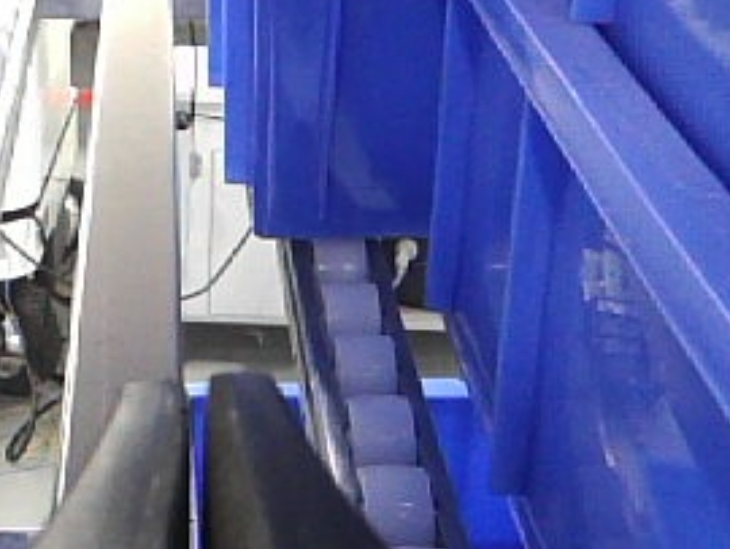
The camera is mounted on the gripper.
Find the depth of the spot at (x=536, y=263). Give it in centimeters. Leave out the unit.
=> 38.2
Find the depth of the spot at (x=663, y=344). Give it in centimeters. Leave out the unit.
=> 30.6
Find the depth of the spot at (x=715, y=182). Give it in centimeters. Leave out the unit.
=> 27.4
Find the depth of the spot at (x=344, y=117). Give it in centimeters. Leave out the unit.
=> 52.0
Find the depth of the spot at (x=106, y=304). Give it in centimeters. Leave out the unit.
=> 47.4
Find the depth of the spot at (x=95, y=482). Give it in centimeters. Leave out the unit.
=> 9.6
